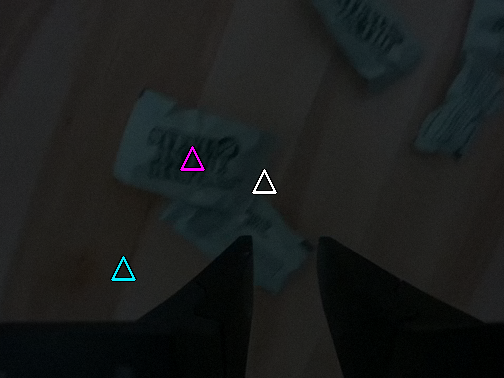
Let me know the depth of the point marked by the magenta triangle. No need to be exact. roughly 125 mm
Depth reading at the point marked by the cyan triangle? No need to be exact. roughly 134 mm
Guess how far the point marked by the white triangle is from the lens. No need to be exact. roughly 141 mm
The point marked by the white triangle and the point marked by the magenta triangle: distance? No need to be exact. roughly 33 mm
